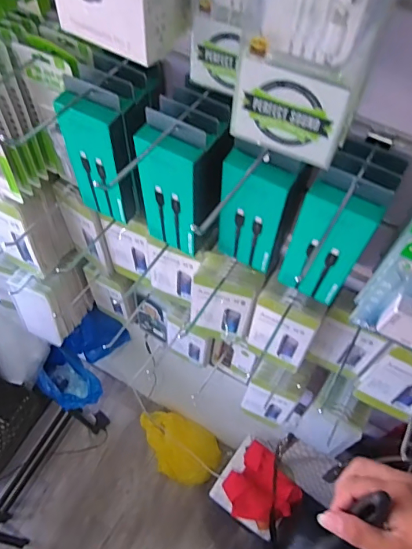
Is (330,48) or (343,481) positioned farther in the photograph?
(343,481)

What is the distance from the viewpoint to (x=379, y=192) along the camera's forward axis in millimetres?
399

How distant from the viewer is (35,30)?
528mm

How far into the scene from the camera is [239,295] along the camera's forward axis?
616mm

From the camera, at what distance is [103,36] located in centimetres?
38.8

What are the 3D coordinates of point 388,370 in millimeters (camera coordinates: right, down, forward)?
(256, 136, 598)

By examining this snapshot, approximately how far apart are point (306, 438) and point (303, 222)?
53.9 cm

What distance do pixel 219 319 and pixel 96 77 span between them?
37.4 cm

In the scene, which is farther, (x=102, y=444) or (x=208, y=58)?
(x=102, y=444)

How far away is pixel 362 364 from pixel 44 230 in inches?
21.68

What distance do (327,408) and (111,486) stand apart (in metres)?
1.256

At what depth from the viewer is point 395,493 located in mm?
357

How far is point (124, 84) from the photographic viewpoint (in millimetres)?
467

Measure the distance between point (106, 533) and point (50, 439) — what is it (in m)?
0.436

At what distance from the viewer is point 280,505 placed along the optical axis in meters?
1.265

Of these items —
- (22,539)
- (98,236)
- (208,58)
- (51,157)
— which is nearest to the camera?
(208,58)

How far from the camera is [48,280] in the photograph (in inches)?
32.18

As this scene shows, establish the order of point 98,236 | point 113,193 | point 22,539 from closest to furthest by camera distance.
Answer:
1. point 113,193
2. point 98,236
3. point 22,539

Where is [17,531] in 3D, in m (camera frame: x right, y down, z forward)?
(-0.713, 0.973, 1.525)

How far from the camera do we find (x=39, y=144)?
24.37 inches

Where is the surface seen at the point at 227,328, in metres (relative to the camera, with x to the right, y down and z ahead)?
(0.035, 0.092, 0.705)

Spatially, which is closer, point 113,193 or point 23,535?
point 113,193

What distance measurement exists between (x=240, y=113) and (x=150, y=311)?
1.917 ft
